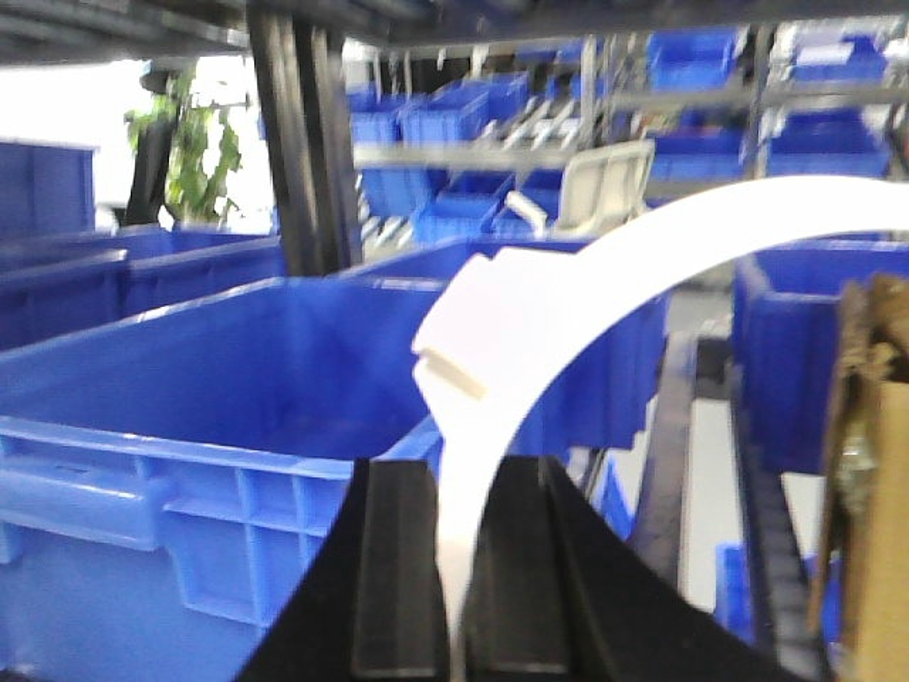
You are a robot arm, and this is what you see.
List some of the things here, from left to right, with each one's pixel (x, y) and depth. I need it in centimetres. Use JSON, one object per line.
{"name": "blue plastic bin", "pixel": [44, 189], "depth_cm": 124.4}
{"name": "blue plastic bin", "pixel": [44, 293], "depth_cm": 71.9}
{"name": "blue plastic bin", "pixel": [165, 267], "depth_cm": 87.5}
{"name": "blue plastic bin", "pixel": [169, 479], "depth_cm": 31.1}
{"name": "blue plastic bin", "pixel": [601, 399], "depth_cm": 68.2}
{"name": "blue plastic bin", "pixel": [786, 328], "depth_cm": 62.2}
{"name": "brown cardboard box", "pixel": [867, 455], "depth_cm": 32.5}

